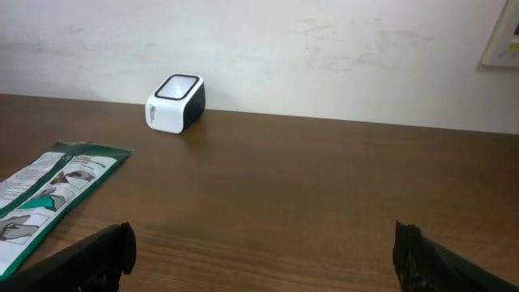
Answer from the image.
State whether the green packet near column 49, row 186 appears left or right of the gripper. Hmm, left.
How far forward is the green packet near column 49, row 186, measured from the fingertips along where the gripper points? 22 cm forward.
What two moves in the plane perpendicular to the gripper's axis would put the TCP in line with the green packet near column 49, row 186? The gripper should go 28 cm left and 13 cm down.
